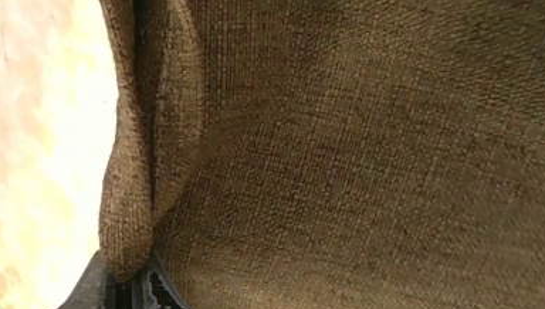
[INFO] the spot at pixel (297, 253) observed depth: 17 centimeters
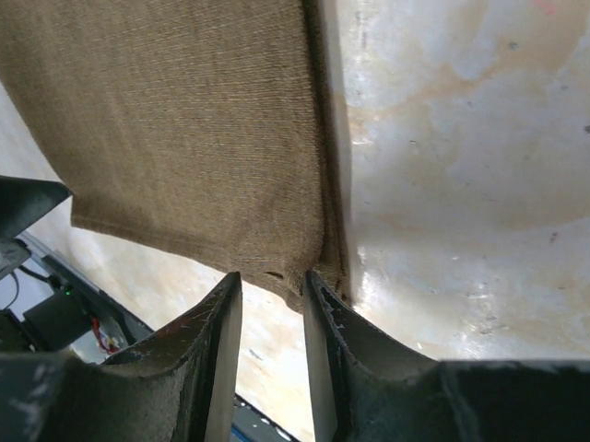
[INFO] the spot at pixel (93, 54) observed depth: 19 centimeters
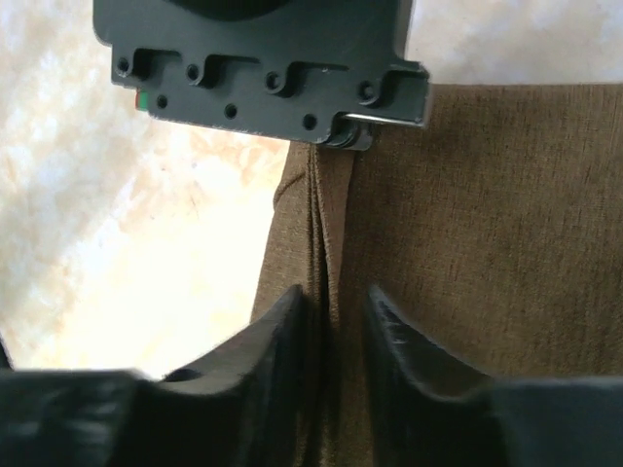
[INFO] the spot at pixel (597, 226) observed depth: 14 centimeters
